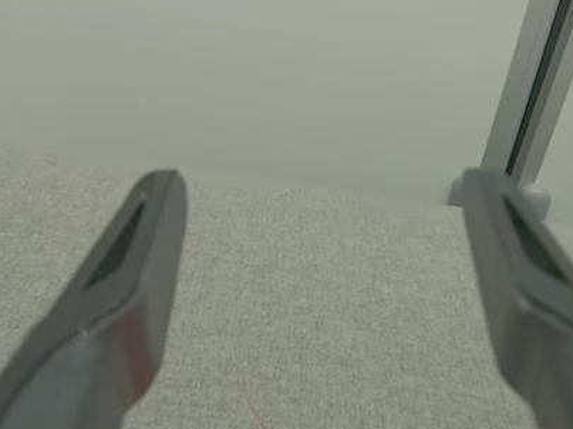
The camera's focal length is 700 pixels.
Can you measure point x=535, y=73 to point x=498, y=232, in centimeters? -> 68.3 cm
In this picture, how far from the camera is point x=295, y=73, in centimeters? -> 72.6 cm
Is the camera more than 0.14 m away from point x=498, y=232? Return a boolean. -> False
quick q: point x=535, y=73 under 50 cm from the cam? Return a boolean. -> False
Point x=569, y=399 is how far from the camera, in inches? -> 2.8 in
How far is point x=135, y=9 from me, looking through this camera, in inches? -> 27.8 in
